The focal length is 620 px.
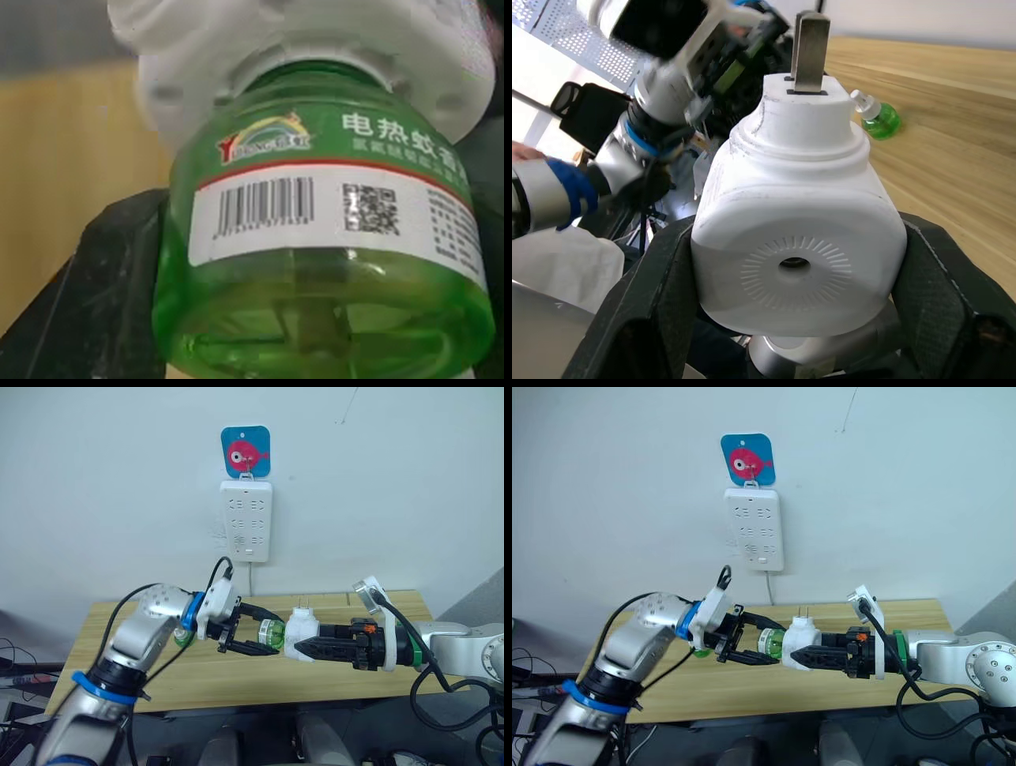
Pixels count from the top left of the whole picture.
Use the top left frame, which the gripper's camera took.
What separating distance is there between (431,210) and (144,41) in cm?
5.1

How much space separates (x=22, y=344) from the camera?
2.52 inches

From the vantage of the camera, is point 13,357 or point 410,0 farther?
point 410,0

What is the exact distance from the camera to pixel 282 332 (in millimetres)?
71

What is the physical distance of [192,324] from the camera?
0.069m

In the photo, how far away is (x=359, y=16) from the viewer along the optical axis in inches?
3.35

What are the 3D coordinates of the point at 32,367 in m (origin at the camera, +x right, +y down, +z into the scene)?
(-0.021, 0.017, 0.062)

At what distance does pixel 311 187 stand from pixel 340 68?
0.106 feet

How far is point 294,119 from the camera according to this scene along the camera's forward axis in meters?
0.070

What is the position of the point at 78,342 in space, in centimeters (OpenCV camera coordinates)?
(-1.7, 1.5, 6.3)

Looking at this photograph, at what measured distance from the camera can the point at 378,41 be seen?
8.9cm

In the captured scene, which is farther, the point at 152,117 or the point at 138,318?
the point at 152,117

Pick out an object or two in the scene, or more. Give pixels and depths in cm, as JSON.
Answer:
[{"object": "green liquid bottle", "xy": [321, 252], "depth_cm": 6.2}]

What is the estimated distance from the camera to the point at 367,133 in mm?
70

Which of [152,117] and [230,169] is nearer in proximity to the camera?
[230,169]

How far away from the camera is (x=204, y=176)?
0.073 metres
